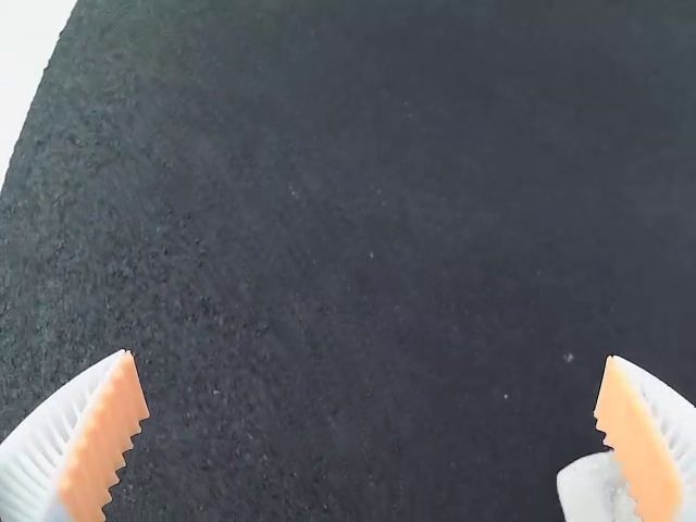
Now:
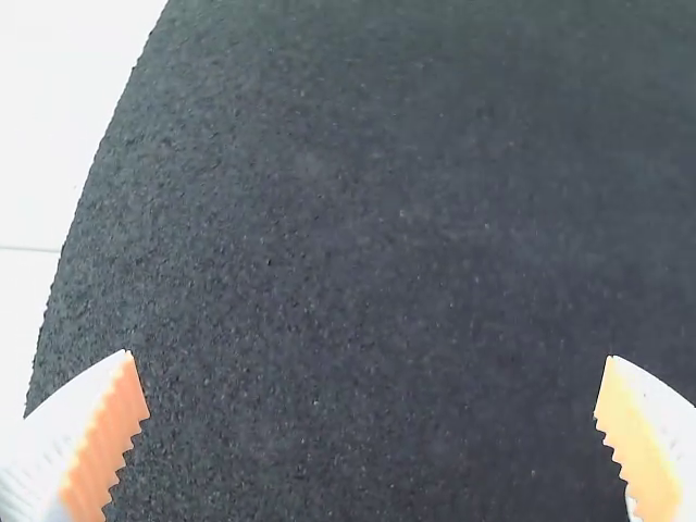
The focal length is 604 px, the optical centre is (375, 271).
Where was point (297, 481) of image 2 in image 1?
[203, 472]
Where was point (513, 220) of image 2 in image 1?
[412, 194]
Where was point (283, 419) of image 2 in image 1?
[185, 409]
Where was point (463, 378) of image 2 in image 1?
[362, 361]
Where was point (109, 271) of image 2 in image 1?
[23, 272]
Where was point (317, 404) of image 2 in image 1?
[216, 393]
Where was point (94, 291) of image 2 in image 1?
[11, 293]
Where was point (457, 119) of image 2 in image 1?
[355, 93]
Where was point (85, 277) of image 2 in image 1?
[3, 280]
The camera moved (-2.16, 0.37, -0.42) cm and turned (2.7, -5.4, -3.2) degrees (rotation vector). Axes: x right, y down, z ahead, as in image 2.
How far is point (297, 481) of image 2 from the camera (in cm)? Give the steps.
Same point in image 1: (203, 472)
Lens distortion: too large to triangulate
Depth by eye ≈ 22.1 cm
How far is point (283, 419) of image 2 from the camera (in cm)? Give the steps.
Same point in image 1: (185, 409)
Lens distortion: too large to triangulate
Depth by eye ≈ 23.3 cm
